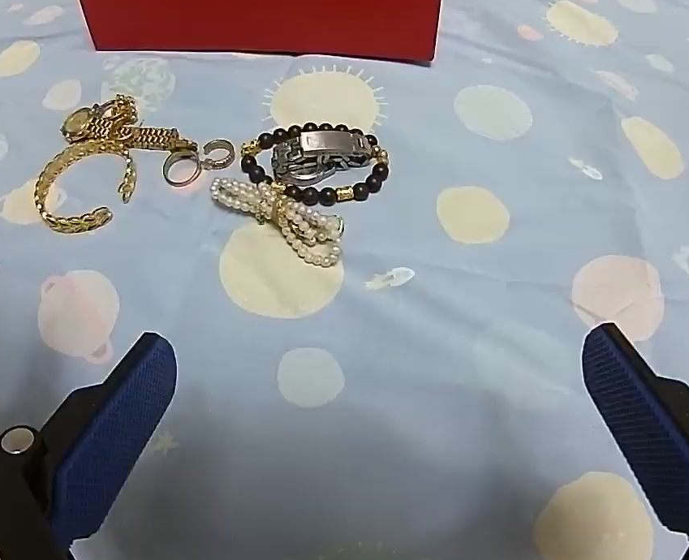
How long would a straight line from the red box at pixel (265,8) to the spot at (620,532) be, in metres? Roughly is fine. Roughly 0.32 m in a straight line.
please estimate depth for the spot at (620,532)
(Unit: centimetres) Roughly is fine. Approximately 15 cm.
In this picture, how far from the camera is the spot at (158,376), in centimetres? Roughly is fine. The depth is 10 cm.
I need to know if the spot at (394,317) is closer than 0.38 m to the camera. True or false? True.
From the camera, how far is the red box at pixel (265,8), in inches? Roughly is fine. Approximately 10 in.
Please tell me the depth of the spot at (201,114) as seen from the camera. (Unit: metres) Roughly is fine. I'd estimate 0.26 m.
